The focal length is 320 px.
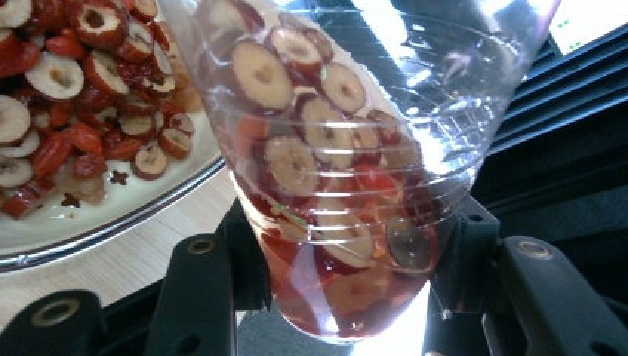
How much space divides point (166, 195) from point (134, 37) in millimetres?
54

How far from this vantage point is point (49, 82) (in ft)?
0.314

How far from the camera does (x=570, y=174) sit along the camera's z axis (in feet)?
4.640

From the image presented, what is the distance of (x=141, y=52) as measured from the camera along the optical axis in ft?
0.356

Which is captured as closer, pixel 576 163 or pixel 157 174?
pixel 157 174

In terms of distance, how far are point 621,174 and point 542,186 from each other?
269 millimetres

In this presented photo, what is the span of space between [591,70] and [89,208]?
2482 millimetres

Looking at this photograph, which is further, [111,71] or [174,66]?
[174,66]

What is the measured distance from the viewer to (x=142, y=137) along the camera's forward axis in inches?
5.22

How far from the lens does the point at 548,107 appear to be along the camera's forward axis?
1836mm

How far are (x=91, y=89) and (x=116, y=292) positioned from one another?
15.0 cm

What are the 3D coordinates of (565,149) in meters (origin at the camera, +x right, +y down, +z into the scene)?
(1.164, -0.132, 1.478)

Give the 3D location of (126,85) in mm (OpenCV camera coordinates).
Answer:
(-65, -32, 111)

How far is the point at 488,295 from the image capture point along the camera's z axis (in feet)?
0.250

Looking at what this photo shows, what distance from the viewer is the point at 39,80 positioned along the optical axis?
0.094m

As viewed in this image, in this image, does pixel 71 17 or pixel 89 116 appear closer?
pixel 71 17

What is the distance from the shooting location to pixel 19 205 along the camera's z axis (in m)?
0.102
